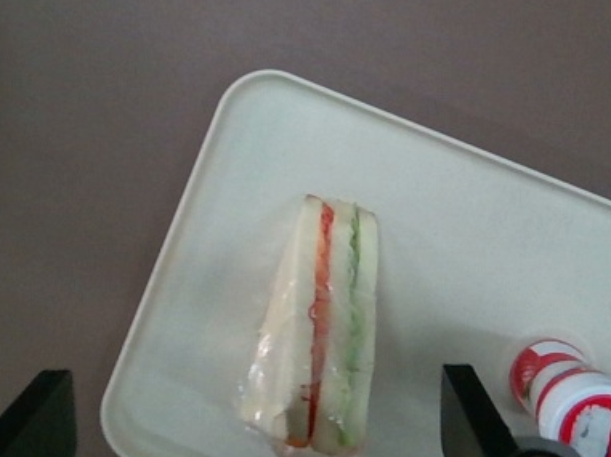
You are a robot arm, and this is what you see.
Q: I need the approach-axis distance from the fingertips to the sandwich seen at column 321, row 337.
A: 15.2 centimeters.
Q: to reach the sandwich seen at column 321, row 337 do the jaws go right? Reply YES or NO.
A: YES.
Q: tcp to the tray seen at column 504, row 250 along the approach axis, how far
A: 21.8 centimeters.
Q: For the next grasp on the tray seen at column 504, row 250, shift left or shift right?
A: Right.
